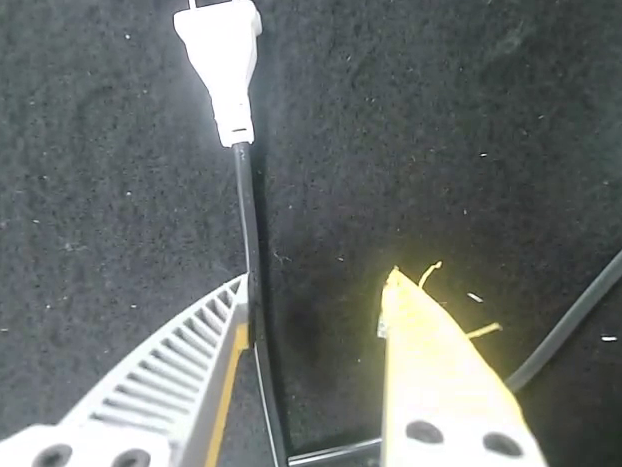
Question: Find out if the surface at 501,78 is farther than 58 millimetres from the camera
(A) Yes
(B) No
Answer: A

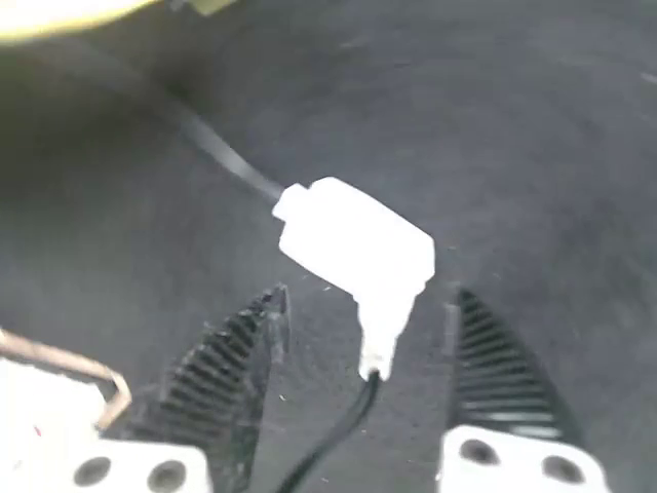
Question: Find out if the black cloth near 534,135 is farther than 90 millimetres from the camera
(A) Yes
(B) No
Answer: A

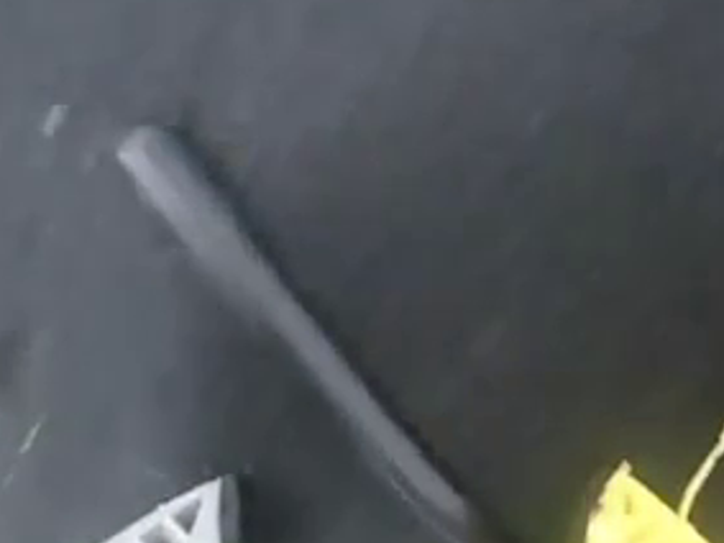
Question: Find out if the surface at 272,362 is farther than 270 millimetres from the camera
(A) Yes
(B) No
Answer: B

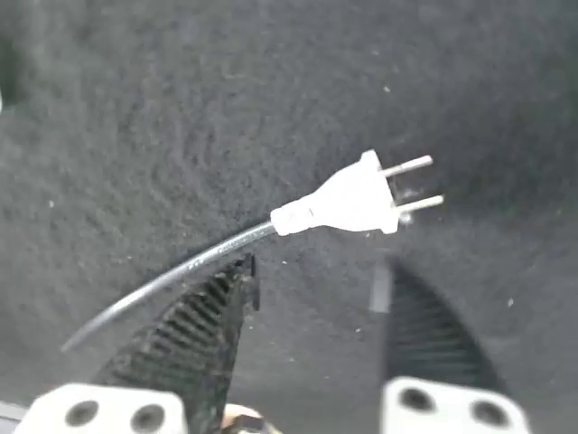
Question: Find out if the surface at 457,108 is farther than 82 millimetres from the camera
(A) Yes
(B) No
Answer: A

